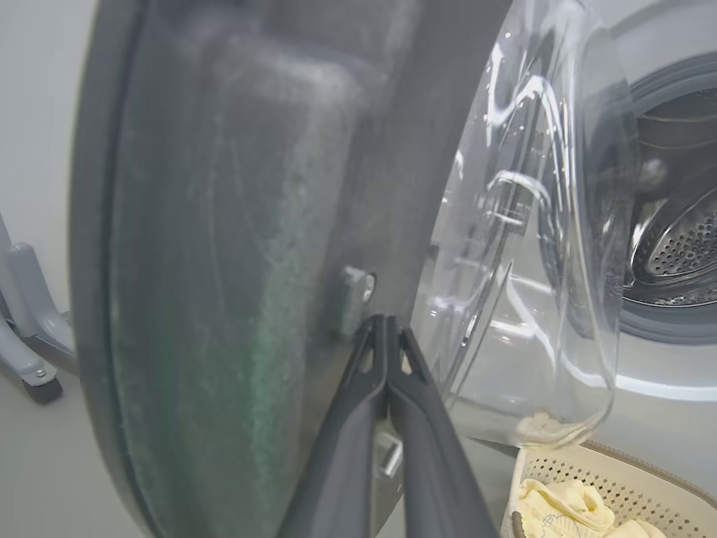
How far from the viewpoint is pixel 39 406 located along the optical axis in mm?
594

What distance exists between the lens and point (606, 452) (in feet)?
1.551

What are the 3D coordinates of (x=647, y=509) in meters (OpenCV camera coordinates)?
(0.385, 0.322, 0.458)

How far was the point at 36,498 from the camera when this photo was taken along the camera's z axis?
0.483m

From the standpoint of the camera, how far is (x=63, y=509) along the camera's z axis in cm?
47.7

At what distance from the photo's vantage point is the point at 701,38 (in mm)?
305

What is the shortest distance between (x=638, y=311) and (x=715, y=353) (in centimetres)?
9.8

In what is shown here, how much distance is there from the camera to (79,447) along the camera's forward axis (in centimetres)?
54.9

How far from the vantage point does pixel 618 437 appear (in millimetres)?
496

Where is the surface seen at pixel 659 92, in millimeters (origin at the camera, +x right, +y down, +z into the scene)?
(302, -177, 336)

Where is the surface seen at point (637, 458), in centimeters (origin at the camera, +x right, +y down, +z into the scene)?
(39.5, 27.0, 49.2)

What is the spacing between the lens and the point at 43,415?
582 millimetres

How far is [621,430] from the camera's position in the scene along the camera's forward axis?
0.490m
